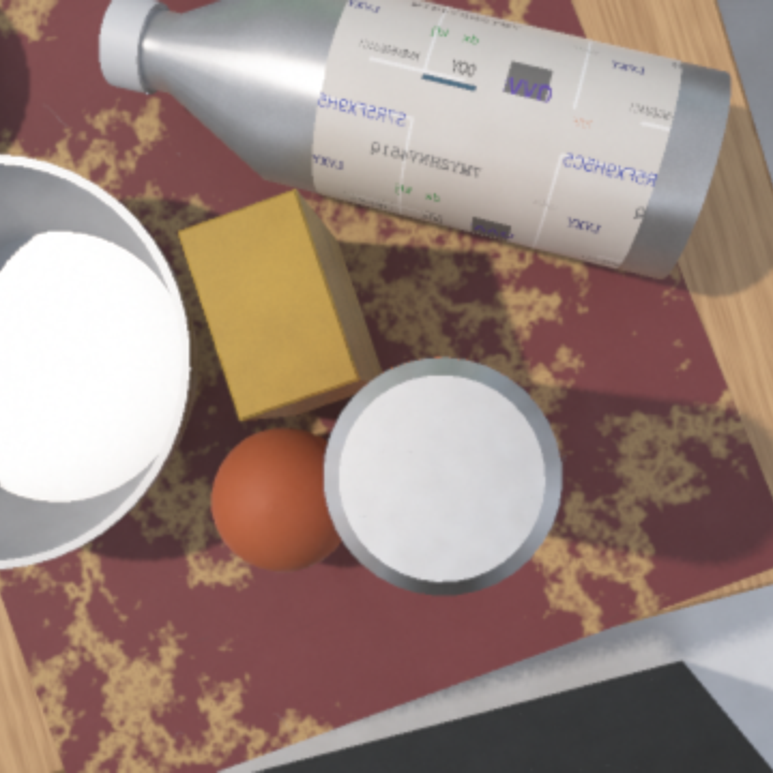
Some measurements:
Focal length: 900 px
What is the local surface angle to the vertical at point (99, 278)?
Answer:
About 90 degrees.
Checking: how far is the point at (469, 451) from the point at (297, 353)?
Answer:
About 0.073 metres.
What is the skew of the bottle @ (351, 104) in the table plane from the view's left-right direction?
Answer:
About 15 degrees.
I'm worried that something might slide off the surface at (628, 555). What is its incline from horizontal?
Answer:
About 0 degrees.
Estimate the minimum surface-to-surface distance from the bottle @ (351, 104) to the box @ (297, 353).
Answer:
About 0.010 metres.
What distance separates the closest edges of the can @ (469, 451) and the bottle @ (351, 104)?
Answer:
About 0.045 metres.
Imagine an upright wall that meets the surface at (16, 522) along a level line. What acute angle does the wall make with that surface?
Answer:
About 17 degrees.
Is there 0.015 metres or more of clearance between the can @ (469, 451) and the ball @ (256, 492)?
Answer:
No.
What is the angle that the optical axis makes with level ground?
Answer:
About 85 degrees.
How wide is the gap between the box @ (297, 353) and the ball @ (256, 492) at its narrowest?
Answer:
About 0.004 metres.
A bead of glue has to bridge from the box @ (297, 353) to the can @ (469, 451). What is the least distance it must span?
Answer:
About 0.006 metres.
